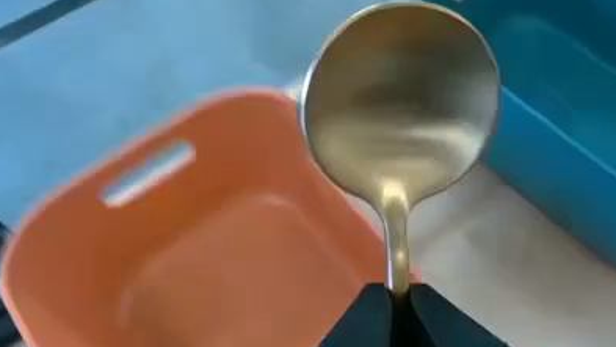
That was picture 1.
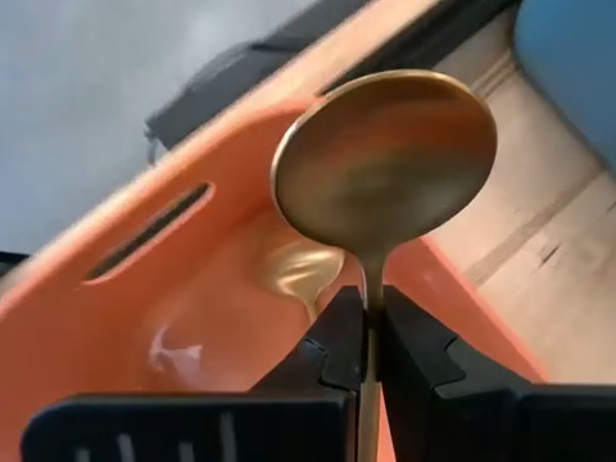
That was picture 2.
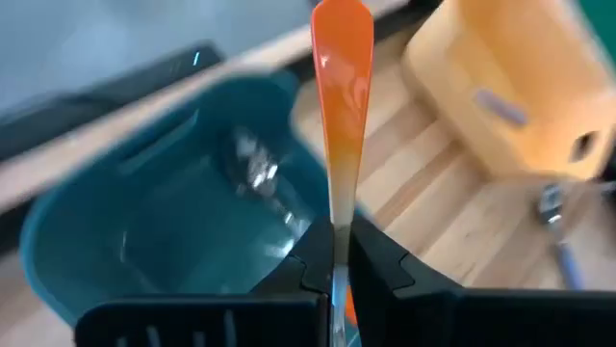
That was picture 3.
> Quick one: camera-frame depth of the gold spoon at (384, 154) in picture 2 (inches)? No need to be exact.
3 in.
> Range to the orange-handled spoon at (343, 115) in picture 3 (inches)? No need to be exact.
4 in.
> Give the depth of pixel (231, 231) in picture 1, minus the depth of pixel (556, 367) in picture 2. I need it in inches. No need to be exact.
4 in.
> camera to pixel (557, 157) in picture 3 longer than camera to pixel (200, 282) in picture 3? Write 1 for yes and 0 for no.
1
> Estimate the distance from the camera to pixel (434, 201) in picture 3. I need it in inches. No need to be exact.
11 in.
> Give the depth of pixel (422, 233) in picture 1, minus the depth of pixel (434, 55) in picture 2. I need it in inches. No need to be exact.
3 in.
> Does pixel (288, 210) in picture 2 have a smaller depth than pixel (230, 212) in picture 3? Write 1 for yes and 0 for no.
1
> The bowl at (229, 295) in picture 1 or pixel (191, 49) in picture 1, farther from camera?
Pixel (191, 49) in picture 1.
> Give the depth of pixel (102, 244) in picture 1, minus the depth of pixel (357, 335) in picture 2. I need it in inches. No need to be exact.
7 in.
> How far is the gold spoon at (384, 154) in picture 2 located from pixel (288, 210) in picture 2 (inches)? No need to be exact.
1 in.
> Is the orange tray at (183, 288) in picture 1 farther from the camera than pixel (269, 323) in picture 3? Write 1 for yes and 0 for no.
1
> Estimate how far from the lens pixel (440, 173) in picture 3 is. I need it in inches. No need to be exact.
12 in.
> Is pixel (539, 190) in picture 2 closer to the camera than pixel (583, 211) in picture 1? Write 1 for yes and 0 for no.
1
